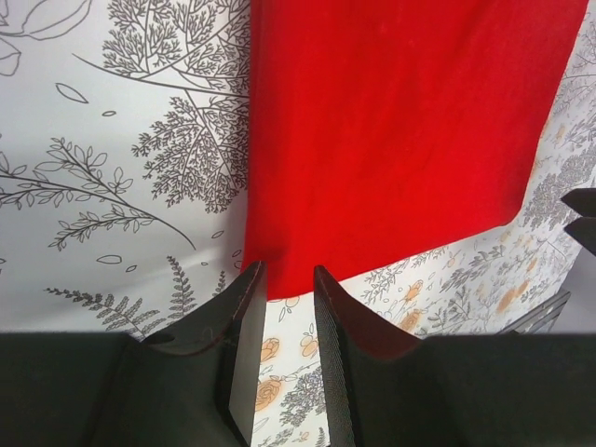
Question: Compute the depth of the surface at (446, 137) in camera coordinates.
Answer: ~207 mm

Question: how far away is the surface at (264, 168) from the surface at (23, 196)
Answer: ~80 mm

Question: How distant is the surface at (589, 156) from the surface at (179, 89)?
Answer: ~468 mm

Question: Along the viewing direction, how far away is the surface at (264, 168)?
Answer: ~143 mm

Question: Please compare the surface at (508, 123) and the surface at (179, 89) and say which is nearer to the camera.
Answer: the surface at (179, 89)

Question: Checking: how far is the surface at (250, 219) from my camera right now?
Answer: ~153 mm

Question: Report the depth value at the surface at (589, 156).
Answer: ~404 mm

